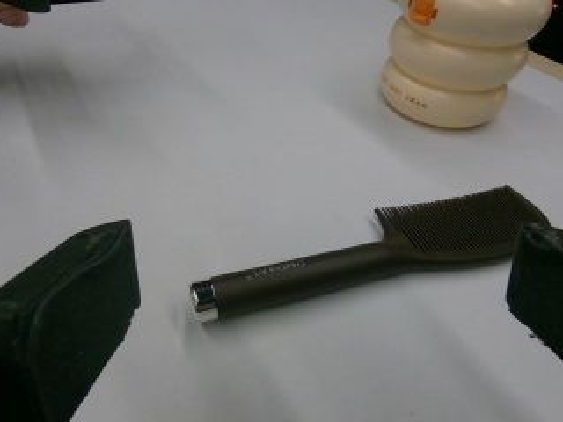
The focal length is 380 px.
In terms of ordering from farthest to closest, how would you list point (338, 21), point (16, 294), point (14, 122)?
point (338, 21)
point (14, 122)
point (16, 294)

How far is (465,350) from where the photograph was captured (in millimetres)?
173

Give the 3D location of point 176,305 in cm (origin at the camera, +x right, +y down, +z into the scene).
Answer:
(-5.0, 4.5, 18.4)

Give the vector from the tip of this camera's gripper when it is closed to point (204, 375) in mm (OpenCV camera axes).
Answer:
(-44, 61, 50)

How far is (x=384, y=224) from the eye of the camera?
0.216 m

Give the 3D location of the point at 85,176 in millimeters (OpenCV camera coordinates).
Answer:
(-125, -22, 246)

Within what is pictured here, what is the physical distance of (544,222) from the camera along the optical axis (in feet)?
0.745

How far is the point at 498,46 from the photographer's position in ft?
0.822

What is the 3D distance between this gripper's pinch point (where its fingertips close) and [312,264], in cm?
7.2

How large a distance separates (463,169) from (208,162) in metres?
0.179

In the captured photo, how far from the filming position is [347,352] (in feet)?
0.560

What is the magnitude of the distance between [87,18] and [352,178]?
1.221ft

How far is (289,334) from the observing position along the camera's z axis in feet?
0.578

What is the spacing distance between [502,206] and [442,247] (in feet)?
0.213

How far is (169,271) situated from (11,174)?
134 millimetres

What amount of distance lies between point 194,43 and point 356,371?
35.9cm

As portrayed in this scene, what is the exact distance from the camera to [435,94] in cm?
28.0

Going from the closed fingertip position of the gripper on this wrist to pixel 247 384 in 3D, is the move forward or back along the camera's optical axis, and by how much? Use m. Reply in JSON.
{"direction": "forward", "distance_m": 0.047}

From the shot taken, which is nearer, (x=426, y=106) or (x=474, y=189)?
(x=474, y=189)

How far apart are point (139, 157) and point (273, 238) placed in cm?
11.5

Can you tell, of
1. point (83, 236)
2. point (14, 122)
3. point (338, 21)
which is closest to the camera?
point (83, 236)

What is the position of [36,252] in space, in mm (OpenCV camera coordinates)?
(-129, 22, 202)

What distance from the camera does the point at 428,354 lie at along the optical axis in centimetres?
17.2

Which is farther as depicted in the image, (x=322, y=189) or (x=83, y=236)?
(x=322, y=189)

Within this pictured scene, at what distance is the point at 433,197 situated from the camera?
9.66 inches

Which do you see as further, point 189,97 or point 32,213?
point 189,97

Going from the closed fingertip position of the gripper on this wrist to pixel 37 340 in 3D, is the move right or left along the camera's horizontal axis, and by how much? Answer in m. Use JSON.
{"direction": "left", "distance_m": 0.047}
